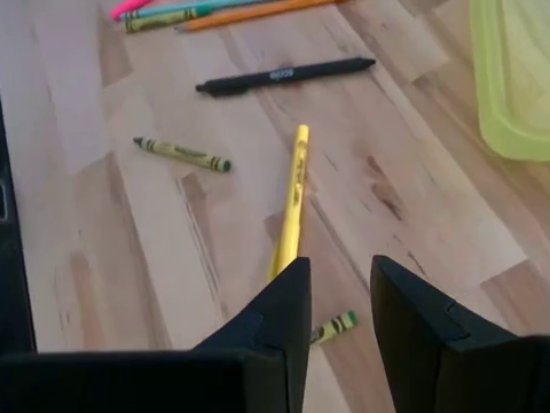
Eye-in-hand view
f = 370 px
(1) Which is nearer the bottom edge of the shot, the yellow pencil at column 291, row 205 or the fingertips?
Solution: the fingertips
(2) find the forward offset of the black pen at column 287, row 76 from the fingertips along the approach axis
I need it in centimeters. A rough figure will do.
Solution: 21 centimeters
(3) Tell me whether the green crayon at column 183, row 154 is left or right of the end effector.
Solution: left
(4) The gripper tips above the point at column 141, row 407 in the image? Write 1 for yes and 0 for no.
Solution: 1
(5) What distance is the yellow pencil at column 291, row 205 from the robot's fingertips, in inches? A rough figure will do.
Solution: 5 inches
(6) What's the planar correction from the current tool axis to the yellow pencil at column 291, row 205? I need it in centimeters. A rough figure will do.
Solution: left: 2 centimeters / down: 3 centimeters
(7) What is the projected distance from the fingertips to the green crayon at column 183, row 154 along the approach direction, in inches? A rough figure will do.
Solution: 7 inches
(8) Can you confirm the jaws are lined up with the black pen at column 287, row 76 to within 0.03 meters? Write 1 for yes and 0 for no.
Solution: 0
